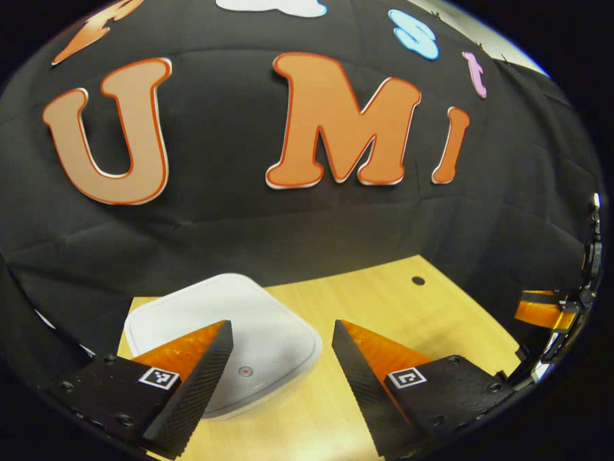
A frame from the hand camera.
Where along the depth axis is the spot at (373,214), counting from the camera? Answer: Around 57.9 cm.
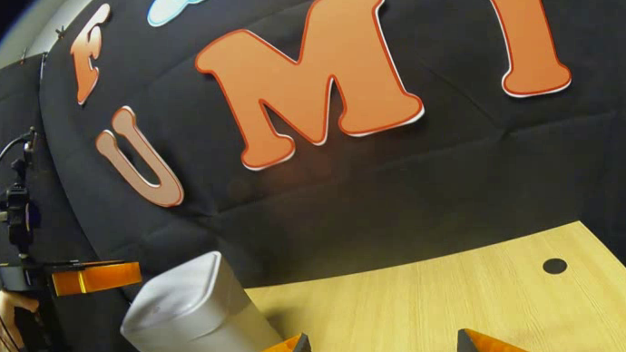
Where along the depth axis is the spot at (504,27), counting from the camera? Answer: Around 37.8 cm.
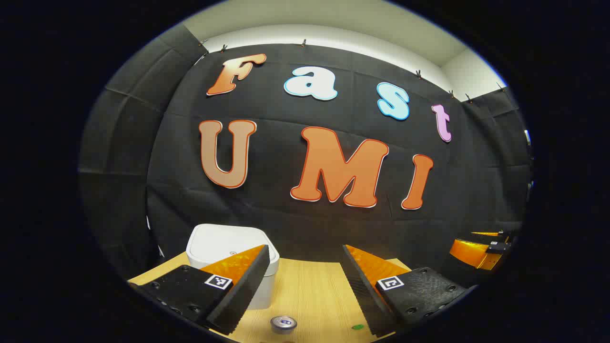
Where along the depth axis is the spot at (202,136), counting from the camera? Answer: Around 58.8 cm.
